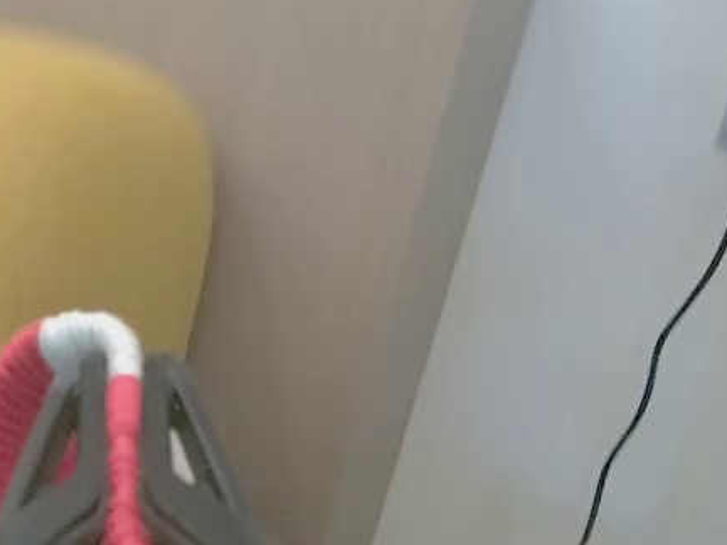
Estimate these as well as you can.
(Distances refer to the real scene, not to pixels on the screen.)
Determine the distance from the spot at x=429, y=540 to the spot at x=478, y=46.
589 mm
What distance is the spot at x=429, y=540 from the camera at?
1055 mm
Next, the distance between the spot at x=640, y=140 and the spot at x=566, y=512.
407 mm
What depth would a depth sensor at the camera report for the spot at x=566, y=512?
1003 mm
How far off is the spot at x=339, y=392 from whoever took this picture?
803 mm
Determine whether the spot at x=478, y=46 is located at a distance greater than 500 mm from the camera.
yes
